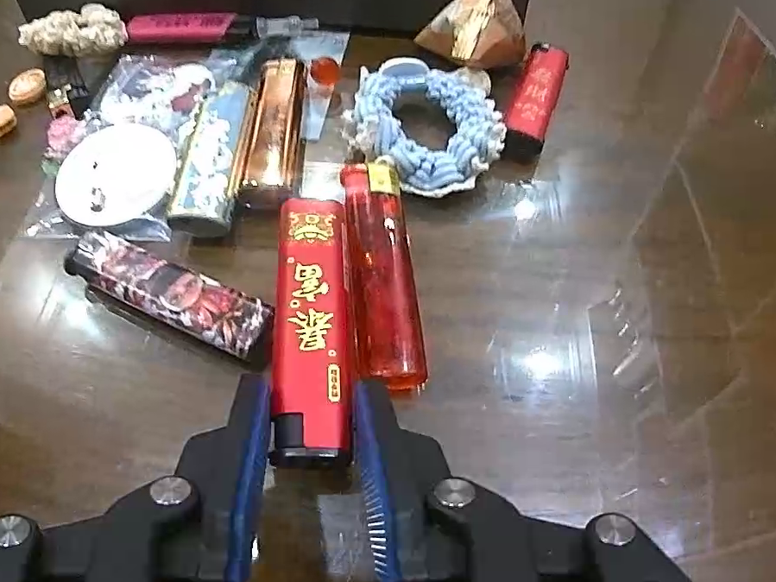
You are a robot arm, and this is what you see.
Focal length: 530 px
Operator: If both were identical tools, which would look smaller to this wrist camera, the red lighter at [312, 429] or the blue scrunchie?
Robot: the blue scrunchie
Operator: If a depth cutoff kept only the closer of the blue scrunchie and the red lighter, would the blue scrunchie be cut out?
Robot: yes
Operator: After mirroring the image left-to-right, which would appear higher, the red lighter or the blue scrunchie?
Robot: the blue scrunchie
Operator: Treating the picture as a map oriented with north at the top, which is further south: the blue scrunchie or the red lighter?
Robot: the red lighter
